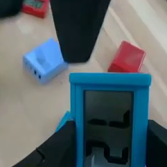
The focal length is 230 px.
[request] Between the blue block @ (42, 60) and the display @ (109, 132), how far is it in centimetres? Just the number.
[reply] 24.0
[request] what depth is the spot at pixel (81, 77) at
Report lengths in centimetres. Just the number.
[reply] 9.7
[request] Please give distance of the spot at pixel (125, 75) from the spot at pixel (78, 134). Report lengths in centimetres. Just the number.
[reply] 3.3
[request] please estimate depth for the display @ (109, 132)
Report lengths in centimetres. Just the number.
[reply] 9.9
